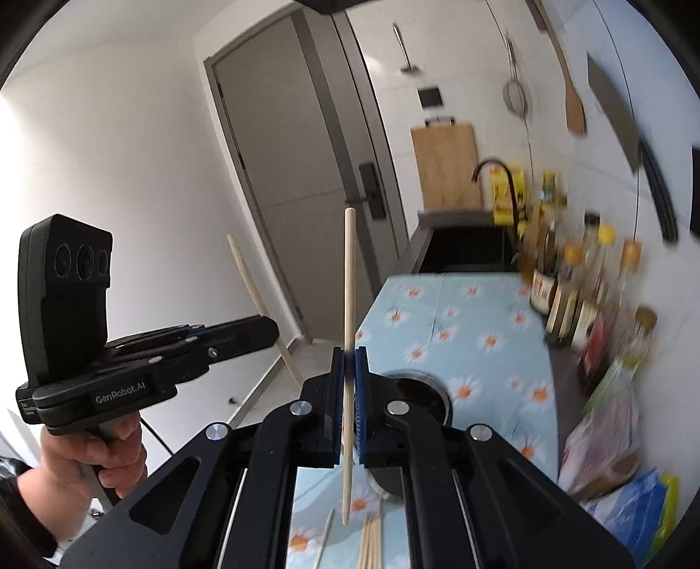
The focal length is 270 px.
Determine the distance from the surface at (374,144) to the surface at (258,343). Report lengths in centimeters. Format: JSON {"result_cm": 115.2}
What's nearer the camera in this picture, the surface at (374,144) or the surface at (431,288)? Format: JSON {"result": "surface at (431,288)"}
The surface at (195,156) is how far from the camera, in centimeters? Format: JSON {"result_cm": 120.9}
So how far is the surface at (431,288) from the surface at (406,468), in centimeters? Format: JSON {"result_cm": 65.9}
